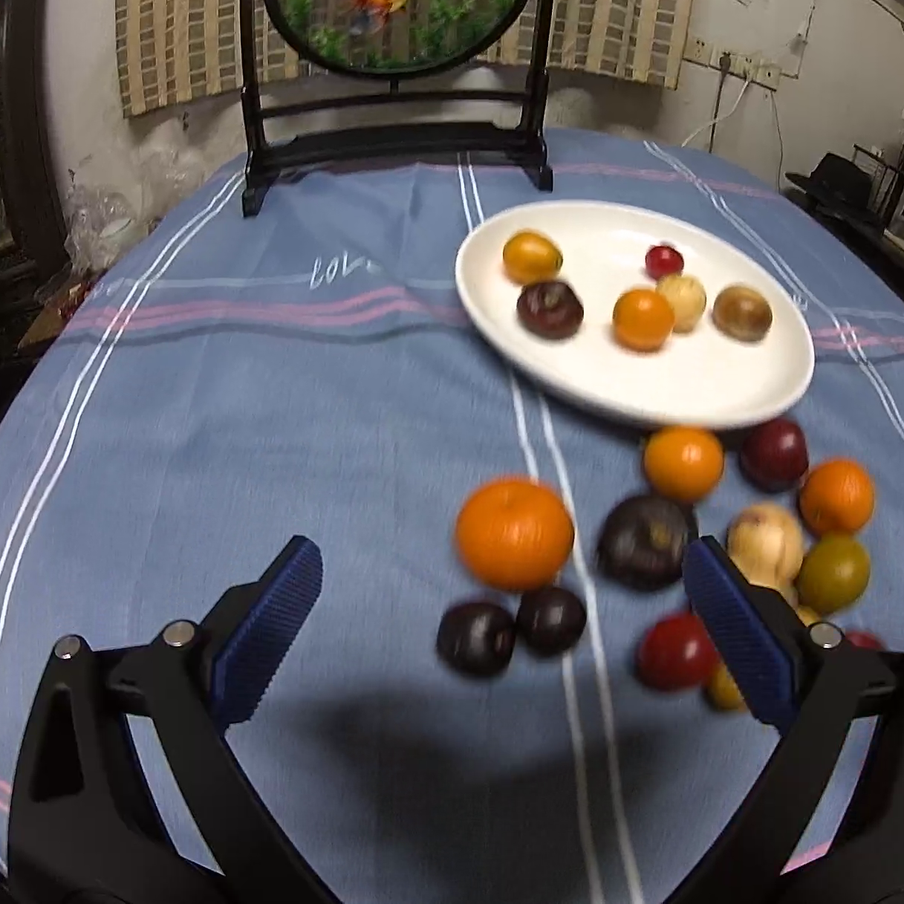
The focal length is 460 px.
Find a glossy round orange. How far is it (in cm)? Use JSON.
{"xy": [515, 529], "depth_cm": 16.0}
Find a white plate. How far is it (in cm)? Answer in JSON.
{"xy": [709, 379], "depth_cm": 27.0}
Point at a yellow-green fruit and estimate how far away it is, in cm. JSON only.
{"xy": [836, 567], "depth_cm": 15.5}
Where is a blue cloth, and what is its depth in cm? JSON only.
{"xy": [275, 376], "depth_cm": 24.6}
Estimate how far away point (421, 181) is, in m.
0.464
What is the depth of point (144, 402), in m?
0.223
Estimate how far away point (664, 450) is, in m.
0.204
